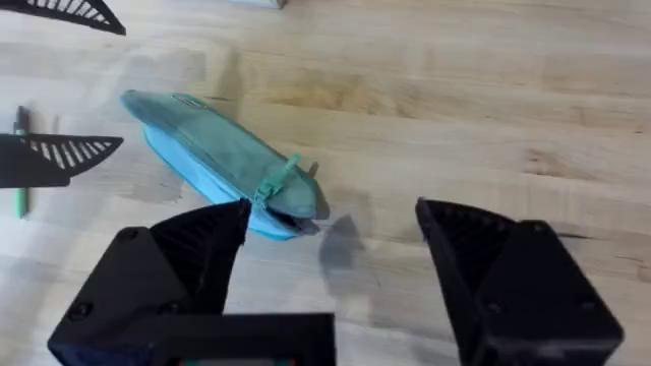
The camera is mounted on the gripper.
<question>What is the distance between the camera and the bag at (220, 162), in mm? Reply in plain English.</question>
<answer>The z-distance from the camera to the bag at (220, 162) is 336 mm.</answer>
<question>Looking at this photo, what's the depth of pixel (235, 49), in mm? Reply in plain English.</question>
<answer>Pixel (235, 49) is at a depth of 462 mm.</answer>
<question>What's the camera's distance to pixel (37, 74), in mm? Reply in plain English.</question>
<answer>The distance between the lens and pixel (37, 74) is 499 mm.</answer>
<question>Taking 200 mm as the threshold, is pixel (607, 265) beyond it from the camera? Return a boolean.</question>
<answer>true</answer>
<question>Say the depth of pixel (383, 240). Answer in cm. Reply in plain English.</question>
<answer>Pixel (383, 240) has a depth from the camera of 39.6 cm.</answer>
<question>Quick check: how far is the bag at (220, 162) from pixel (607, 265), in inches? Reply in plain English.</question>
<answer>The 3D distance between the bag at (220, 162) and pixel (607, 265) comes to 15.1 in.</answer>
